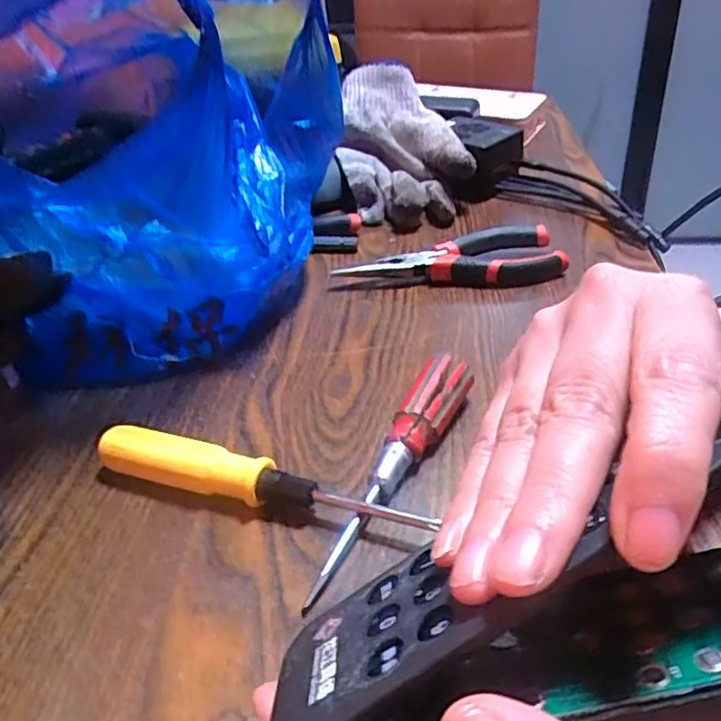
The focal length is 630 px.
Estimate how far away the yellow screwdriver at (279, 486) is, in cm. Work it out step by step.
Edges: (96, 442), (440, 525)
Real size parallel to the image plane ≈ 15.0 cm
Size in the image = sqrt((440 - 96)^2 + (525 - 442)^2) = 354 px
Depth = focal length * real size / size in the image = 630 * 15.0 / 354 = 26.7 cm
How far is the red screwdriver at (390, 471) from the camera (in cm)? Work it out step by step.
Edges: (460, 363), (302, 616)
Real size parallel to the image plane ≈ 13.1 cm
Size in the image = sqrt((460 - 302)^2 + (616 - 363)^2) = 298 px
Depth = focal length * real size / size in the image = 630 * 13.1 / 298 = 27.7 cm
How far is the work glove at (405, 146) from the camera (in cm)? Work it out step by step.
Edges: (401, 64), (401, 231)
Real size parallel to the image plane ≈ 14.1 cm
Size in the image = 231 - 64 = 167 px
Depth = focal length * real size / size in the image = 630 * 14.1 / 167 = 53.2 cm
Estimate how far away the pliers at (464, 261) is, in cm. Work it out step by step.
Edges: (329, 275), (567, 253)
Real size parallel to the image plane ≈ 16.5 cm
Size in the image = sqrt((567 - 329)^2 + (275 - 253)^2) = 239 px
Depth = focal length * real size / size in the image = 630 * 16.5 / 239 = 43.5 cm
